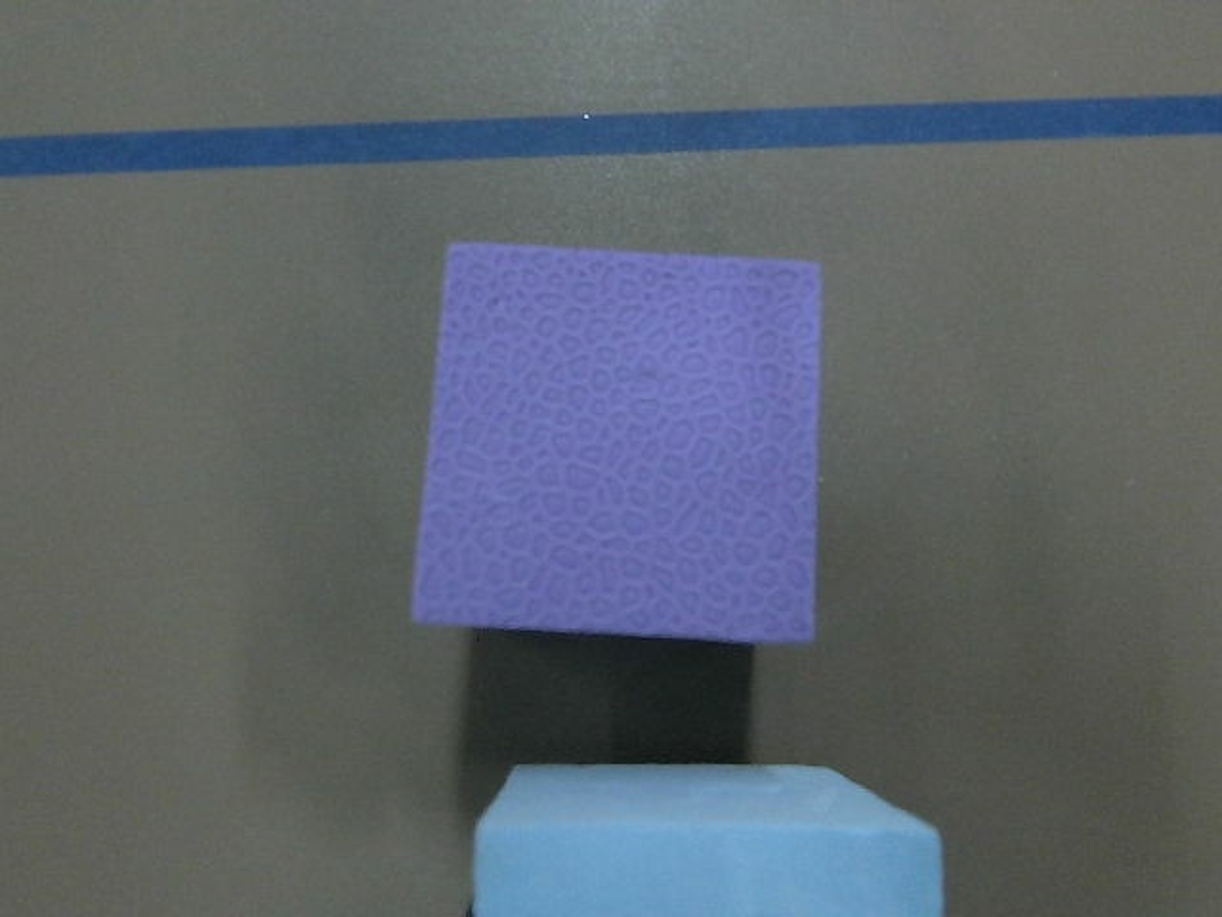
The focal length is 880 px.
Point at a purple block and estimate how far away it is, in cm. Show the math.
Location: (621, 472)
Edge pixels: (429, 432), (816, 454)
Apparent size = √((816 - 429)² + (454 - 432)²) = 388 px
Real size ≈ 6.0 cm
Distance from the camera = focal length × real size / apparent size = 880 × 6.0 / 388 = 13.6 cm
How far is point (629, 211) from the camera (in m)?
0.208
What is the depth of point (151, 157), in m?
0.210
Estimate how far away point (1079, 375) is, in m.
0.201
